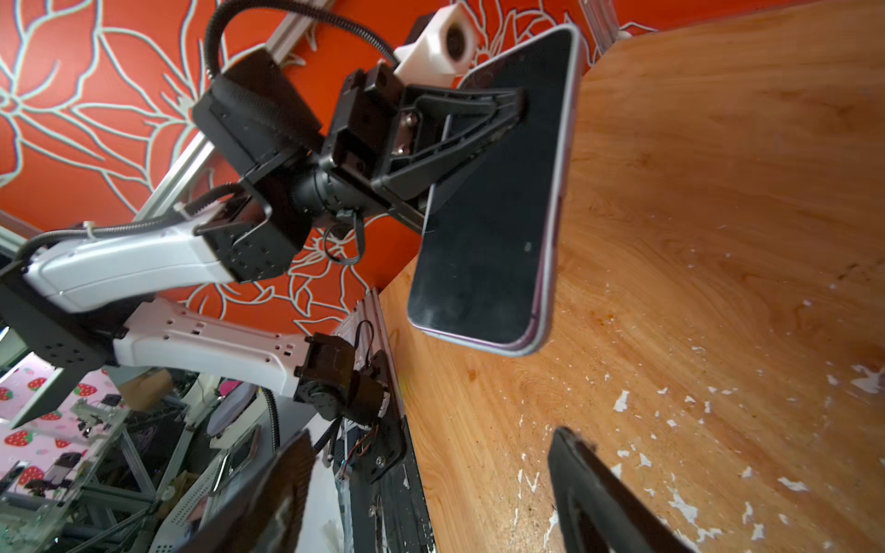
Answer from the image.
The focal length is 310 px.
[request] how far forward must the claw go to be level with the phone at (480, 296)
(in centimeters)
[reply] 5.4
[request] How far to the left or right of where the gripper is pointing is the phone at (480, 296)? (in centimeters) Use signs: + is right.
[reply] 2.3
